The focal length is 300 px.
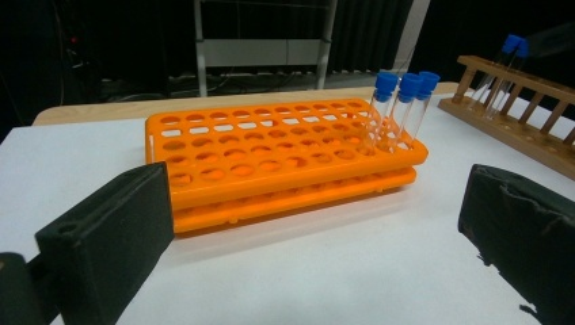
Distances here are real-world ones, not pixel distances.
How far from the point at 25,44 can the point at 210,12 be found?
101.1 centimetres

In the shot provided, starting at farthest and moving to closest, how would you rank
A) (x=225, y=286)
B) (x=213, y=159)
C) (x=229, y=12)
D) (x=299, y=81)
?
1. (x=299, y=81)
2. (x=229, y=12)
3. (x=213, y=159)
4. (x=225, y=286)

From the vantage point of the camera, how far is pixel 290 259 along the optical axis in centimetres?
22.0

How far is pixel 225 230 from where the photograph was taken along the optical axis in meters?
0.236

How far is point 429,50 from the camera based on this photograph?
1383mm

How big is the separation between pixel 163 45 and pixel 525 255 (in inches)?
64.91

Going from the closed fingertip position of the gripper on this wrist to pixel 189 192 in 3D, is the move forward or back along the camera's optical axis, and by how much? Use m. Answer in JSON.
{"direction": "forward", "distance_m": 0.087}

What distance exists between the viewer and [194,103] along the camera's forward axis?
45.9 cm

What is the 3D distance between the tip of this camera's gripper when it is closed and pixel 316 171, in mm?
122

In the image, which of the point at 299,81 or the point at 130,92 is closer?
the point at 130,92

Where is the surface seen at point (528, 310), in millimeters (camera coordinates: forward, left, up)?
(199, -163, -101)

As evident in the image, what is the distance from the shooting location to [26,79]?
106.5cm

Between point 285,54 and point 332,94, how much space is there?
1352 mm

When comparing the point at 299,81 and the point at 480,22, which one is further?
the point at 299,81

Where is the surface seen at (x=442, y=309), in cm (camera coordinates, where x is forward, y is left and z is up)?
(19.8, -10.5, -10.0)

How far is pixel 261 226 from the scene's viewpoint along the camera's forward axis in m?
0.243

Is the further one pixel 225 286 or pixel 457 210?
pixel 457 210

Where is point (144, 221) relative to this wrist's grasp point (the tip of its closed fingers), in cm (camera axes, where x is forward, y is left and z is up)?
(-3.9, 4.6, -0.7)

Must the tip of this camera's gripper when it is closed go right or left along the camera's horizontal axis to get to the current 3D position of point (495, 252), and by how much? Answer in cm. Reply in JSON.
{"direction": "right", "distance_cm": 4.4}

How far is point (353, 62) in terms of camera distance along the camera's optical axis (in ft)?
8.120

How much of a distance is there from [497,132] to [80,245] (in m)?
0.496

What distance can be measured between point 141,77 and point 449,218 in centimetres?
173.6

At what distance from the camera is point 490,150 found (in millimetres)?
386

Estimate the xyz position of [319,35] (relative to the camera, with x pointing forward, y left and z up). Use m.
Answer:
(2.235, -0.241, 0.970)

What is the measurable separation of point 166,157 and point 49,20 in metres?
1.215

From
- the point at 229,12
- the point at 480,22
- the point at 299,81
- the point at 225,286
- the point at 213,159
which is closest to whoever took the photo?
the point at 225,286

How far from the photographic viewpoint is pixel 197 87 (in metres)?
2.005
